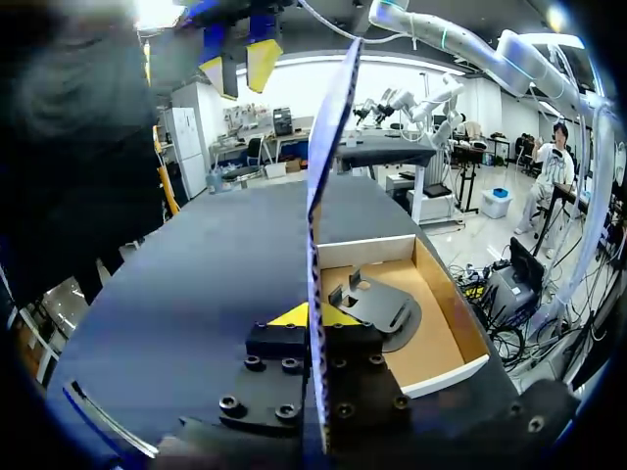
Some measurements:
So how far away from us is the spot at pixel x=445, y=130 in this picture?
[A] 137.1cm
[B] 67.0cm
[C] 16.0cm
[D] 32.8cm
A

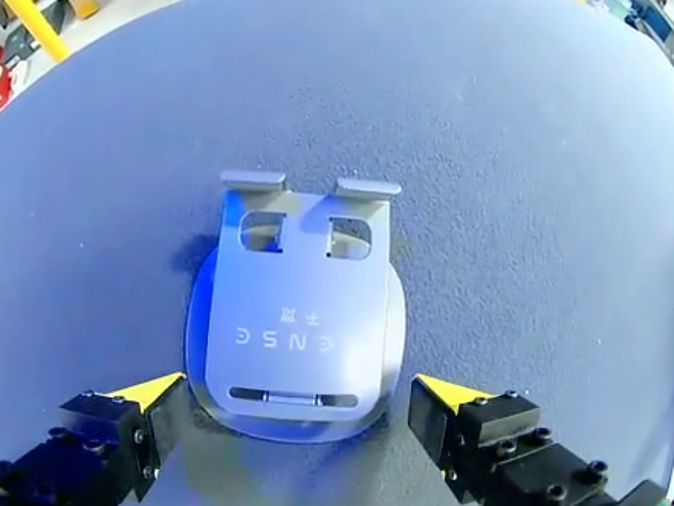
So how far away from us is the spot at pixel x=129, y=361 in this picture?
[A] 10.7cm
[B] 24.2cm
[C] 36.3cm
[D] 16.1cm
A

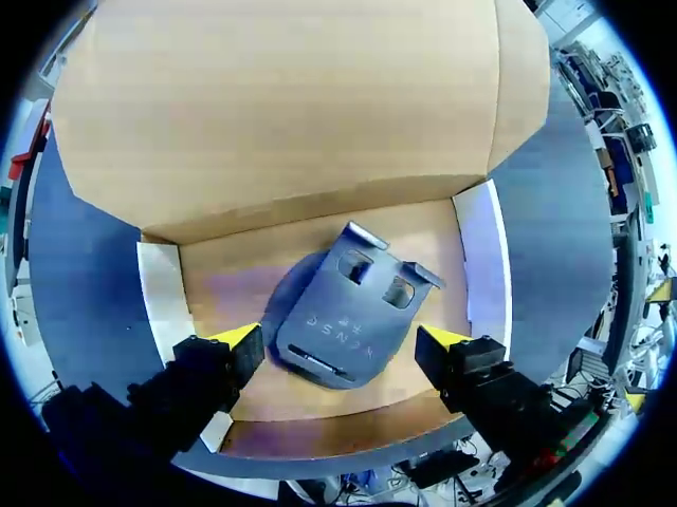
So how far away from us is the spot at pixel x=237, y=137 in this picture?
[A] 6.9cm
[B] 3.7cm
A

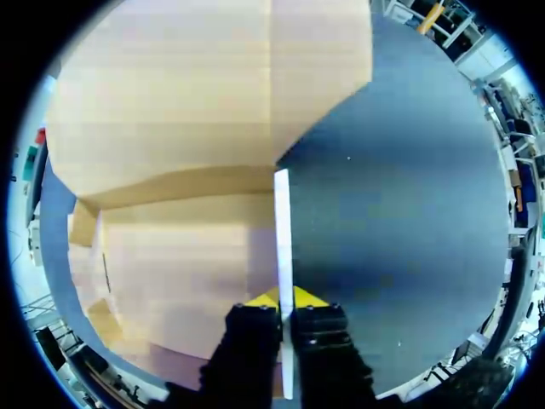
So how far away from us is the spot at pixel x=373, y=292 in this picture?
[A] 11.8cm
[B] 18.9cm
A

